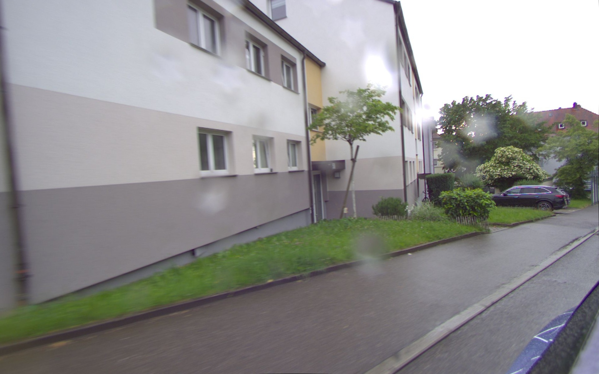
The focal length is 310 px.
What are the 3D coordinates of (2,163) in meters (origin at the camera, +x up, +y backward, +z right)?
(0.23, -3.67, -3.47)

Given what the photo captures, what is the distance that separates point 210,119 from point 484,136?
4018cm

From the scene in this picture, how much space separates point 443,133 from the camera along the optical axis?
43.8m

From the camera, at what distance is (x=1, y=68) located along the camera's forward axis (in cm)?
363

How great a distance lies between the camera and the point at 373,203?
43.6ft

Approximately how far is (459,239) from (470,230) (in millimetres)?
927

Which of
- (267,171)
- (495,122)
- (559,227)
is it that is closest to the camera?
(267,171)

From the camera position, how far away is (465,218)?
9990 mm

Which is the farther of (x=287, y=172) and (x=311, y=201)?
(x=311, y=201)

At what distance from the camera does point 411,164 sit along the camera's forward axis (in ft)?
56.3

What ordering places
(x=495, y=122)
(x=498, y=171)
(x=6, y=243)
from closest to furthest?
1. (x=6, y=243)
2. (x=498, y=171)
3. (x=495, y=122)

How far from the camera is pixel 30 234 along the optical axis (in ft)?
12.7

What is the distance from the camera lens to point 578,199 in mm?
25096

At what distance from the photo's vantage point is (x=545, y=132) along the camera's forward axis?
153 ft

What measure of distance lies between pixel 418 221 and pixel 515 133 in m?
48.1

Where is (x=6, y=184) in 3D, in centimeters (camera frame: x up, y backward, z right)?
(-1, -369, -345)

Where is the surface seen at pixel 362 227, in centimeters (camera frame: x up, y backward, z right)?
(-111, -821, 179)

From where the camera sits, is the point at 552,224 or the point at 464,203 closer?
the point at 464,203

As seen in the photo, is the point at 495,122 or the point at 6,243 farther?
the point at 495,122

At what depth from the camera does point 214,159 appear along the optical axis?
7399mm

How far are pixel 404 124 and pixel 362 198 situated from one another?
149 inches

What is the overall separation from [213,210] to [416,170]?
50.3 ft

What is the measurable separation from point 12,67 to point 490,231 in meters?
11.6
